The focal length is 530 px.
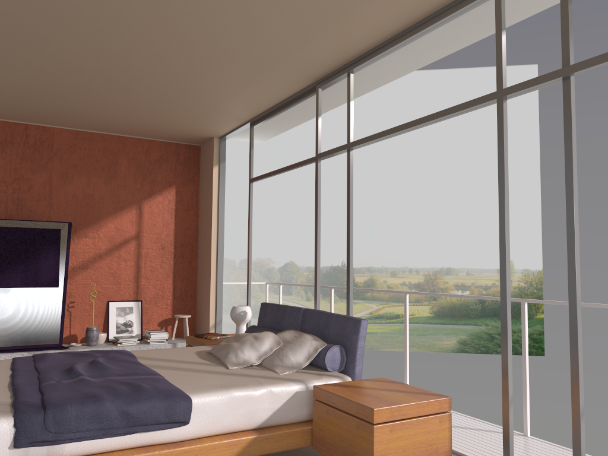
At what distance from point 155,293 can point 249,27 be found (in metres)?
4.62

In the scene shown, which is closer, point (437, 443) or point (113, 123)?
point (437, 443)

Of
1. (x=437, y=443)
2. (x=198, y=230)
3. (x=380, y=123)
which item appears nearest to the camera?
(x=437, y=443)

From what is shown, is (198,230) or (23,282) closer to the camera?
(23,282)

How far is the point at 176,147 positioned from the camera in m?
7.85

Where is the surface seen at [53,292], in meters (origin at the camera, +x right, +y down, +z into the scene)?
(-3.09, 0.80, 6.51)

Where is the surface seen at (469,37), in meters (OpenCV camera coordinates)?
(1.33, -1.53, 4.23)

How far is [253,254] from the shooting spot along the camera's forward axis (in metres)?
24.8

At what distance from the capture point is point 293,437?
10.7 ft

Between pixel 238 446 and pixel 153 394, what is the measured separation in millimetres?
590

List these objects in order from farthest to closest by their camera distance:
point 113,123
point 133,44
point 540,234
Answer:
point 540,234
point 113,123
point 133,44

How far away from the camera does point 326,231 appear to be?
2426 cm

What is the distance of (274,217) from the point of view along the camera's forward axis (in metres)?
24.7

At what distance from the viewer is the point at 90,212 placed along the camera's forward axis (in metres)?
7.19

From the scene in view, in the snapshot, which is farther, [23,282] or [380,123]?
[380,123]

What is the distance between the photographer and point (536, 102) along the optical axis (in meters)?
23.1

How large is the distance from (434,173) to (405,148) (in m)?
1.70

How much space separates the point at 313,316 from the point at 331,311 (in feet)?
6.53

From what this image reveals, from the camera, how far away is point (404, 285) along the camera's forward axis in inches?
925

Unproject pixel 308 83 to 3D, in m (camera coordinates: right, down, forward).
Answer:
(0.04, -1.46, 5.31)

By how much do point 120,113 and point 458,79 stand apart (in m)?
20.4

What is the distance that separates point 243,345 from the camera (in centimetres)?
404

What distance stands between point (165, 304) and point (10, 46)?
13.6ft
